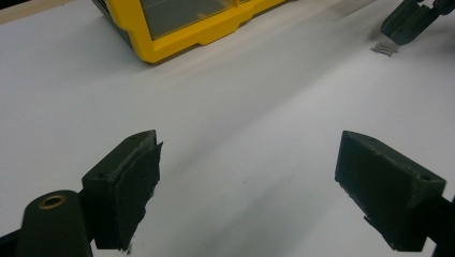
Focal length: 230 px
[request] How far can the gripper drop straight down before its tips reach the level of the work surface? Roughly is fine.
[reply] Approx. 88mm.
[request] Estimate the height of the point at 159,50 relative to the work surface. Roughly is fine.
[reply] Approx. 20mm.
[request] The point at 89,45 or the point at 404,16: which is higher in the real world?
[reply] The point at 404,16.
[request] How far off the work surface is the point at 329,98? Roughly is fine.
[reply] Approx. 0mm.
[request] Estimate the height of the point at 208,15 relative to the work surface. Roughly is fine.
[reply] Approx. 28mm.
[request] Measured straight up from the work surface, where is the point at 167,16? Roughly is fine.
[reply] Approx. 45mm.
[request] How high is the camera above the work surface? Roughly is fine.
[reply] Approx. 185mm.
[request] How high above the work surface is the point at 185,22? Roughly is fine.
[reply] Approx. 31mm.
